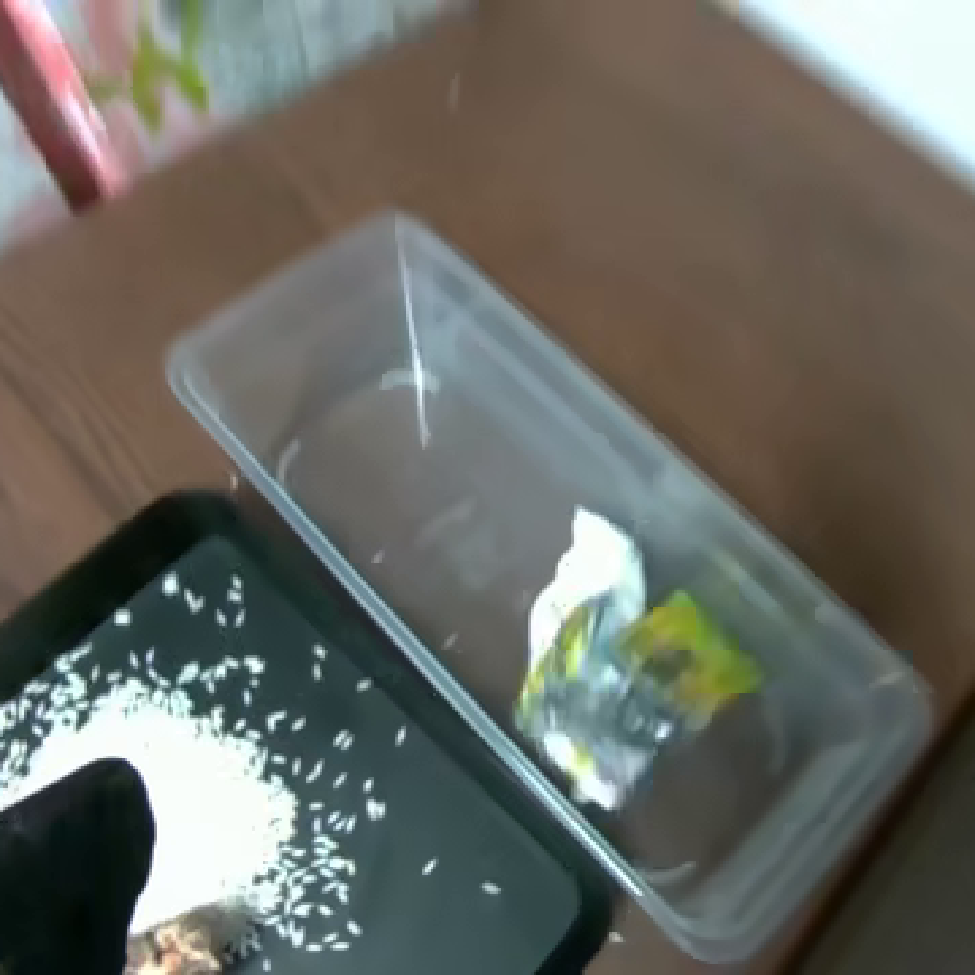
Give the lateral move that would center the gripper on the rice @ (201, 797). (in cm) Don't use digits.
Sixteen centimetres to the left
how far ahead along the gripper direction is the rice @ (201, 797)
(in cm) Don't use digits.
Twenty-one centimetres
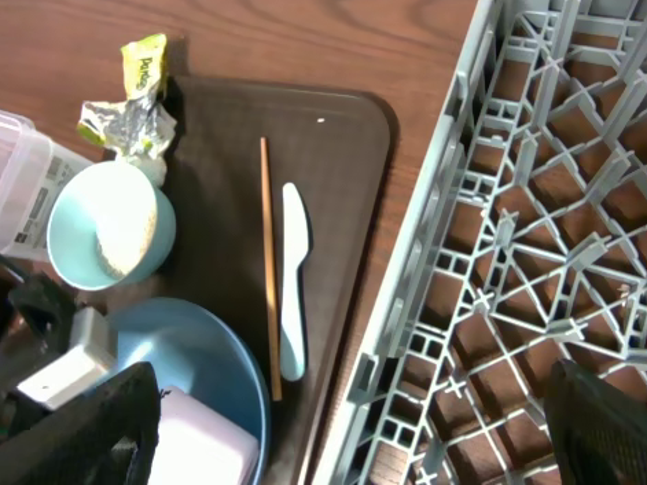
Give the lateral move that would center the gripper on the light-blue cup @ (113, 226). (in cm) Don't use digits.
Twenty-five centimetres to the left
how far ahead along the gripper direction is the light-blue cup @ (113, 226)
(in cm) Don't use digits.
Thirty-four centimetres
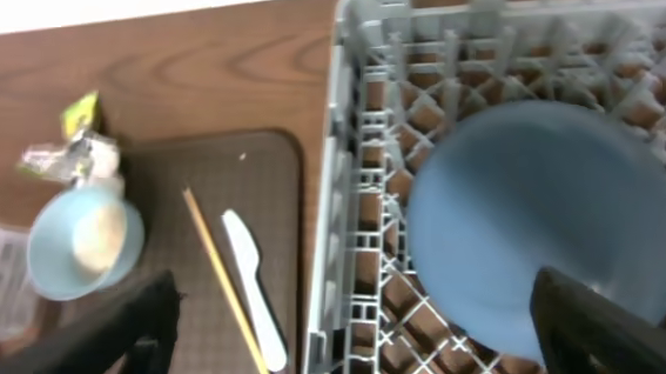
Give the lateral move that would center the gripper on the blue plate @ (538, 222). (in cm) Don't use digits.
Twelve centimetres to the right
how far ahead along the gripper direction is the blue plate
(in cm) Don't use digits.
Fourteen centimetres
